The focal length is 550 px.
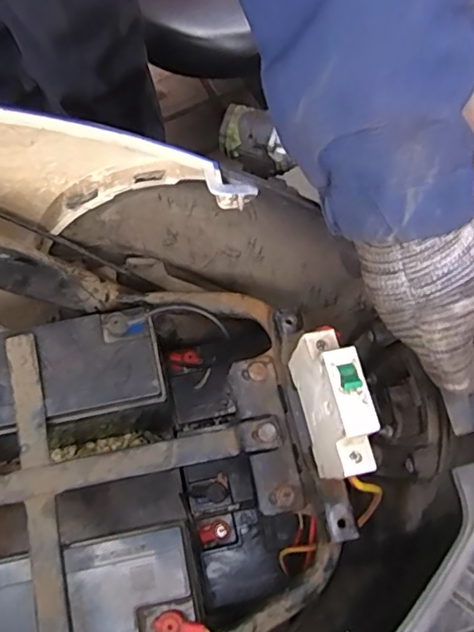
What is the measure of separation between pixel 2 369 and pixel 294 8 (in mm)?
303

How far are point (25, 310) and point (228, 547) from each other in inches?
11.63

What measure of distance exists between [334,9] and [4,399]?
319 mm

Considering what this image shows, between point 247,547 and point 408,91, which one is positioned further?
point 247,547

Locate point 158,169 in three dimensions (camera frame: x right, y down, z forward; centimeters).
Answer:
(-4.8, -9.1, 34.1)

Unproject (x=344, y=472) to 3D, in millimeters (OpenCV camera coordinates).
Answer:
(57, 82, 286)

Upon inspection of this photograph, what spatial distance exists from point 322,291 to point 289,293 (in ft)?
0.11

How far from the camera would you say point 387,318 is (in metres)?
0.28

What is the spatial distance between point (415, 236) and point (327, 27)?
0.10m

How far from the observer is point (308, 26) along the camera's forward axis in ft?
0.75

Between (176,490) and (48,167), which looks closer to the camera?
(48,167)

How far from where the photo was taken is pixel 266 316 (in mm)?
399

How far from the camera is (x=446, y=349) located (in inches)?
10.50

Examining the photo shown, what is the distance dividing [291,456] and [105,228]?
0.743 feet

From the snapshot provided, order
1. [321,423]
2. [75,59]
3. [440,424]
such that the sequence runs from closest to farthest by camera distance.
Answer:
[321,423] → [440,424] → [75,59]

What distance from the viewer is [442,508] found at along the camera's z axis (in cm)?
33.0

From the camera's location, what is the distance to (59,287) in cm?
38.1

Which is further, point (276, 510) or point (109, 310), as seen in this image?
point (109, 310)

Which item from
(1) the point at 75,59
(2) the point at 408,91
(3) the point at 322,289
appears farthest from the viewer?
(1) the point at 75,59

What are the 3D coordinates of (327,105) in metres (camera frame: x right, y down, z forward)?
(0.038, -0.089, 0.236)

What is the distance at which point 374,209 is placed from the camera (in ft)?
0.84

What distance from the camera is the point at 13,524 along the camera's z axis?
465mm

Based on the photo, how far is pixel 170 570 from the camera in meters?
0.35
